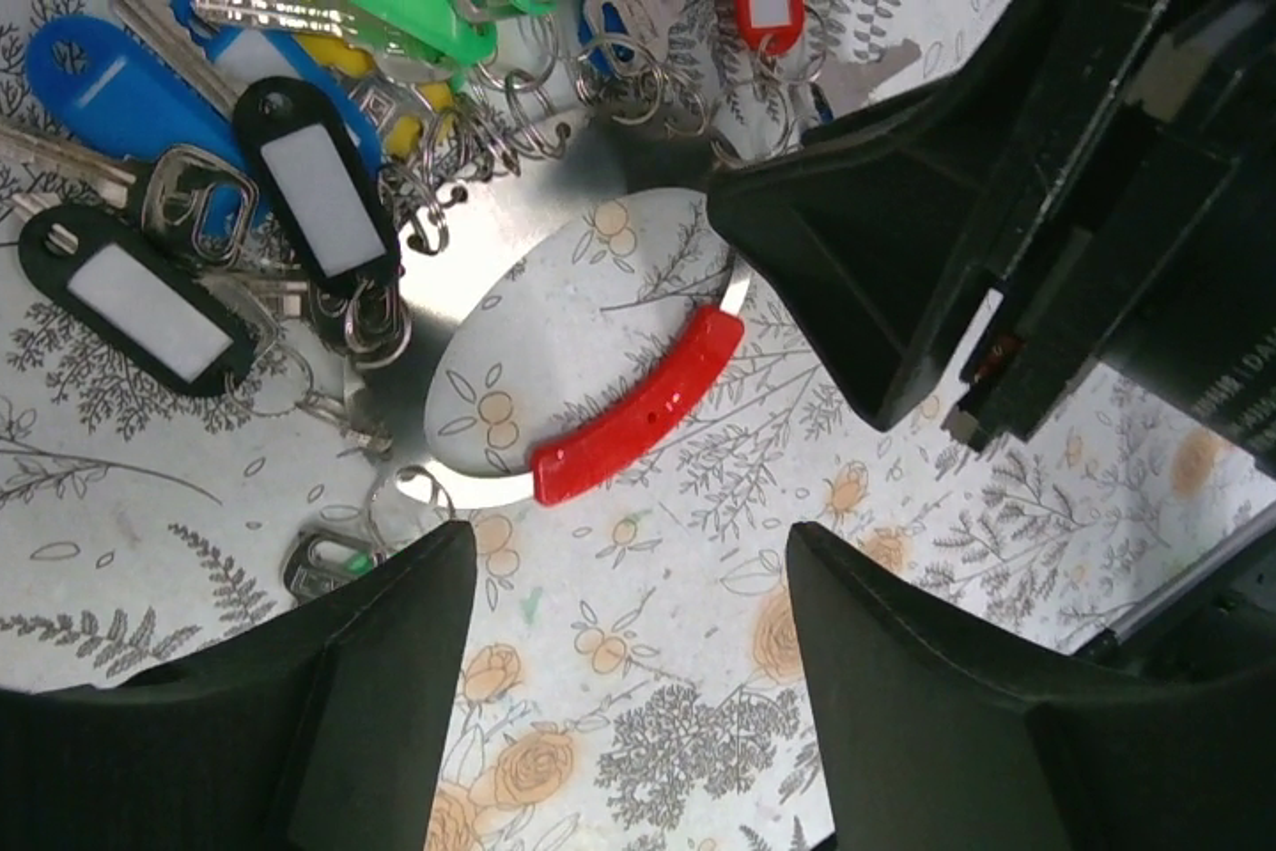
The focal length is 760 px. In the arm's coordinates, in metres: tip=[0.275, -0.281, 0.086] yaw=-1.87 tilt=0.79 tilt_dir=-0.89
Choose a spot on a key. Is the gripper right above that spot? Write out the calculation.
Key: pixel (142, 187)
Spot straight below the gripper: (507, 444)
Offset right in the image ≈ -0.078 m
Offset up in the image ≈ 0.066 m
Image right, in the arm's axes = (cos(yaw), sin(yaw)) = (cos(-1.87), sin(-1.87)) = (-0.295, -0.956)
Image up, in the arm's axes = (-sin(yaw), cos(yaw)) = (0.956, -0.295)
Move = offset right · image right + offset up · image up = -0.078 · (-0.295, -0.956) + 0.066 · (0.956, -0.295) = (0.086, 0.055) m
Goal = tip + move = (0.275, -0.281) + (0.086, 0.055) = (0.361, -0.226) m
Distance to move = √(0.086² + 0.055²) = 0.102 m
Lined up (within 0.02 m)? 0.102 ≥ 0.02, so no
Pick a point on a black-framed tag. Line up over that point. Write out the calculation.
Black-framed tag: pixel (96, 279)
Spot straight below the gripper: (507, 444)
Offset right in the image ≈ -0.089 m
Offset up in the image ≈ 0.047 m
Image right, in the arm's axes = (cos(yaw), sin(yaw)) = (cos(-1.87), sin(-1.87)) = (-0.295, -0.956)
Image up, in the arm's axes = (-sin(yaw), cos(yaw)) = (0.956, -0.295)
Move = offset right · image right + offset up · image up = -0.089 · (-0.295, -0.956) + 0.047 · (0.956, -0.295) = (0.071, 0.071) m
Goal = tip + move = (0.275, -0.281) + (0.071, 0.071) = (0.346, -0.210) m
Distance to move = √(0.071² + 0.071²) = 0.100 m
Lined up before moving (within 0.02 m)? 0.100 ≥ 0.02, so no
